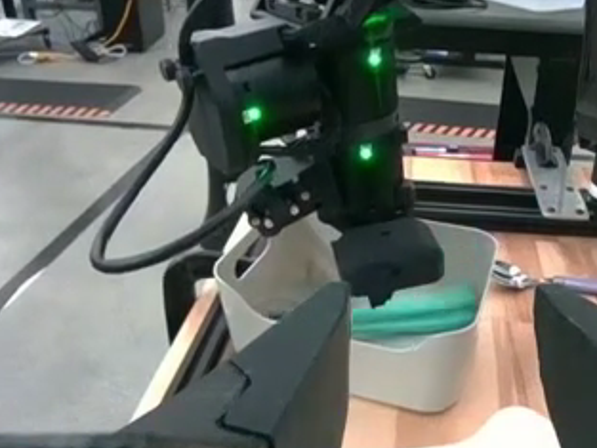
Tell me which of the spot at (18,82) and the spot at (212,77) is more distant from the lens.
spot at (18,82)
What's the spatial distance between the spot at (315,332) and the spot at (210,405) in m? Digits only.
0.022
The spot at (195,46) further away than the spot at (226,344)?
no
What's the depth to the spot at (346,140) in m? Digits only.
0.368
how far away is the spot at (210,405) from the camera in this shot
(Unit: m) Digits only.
0.066
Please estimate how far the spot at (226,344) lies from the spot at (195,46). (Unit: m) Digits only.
0.256
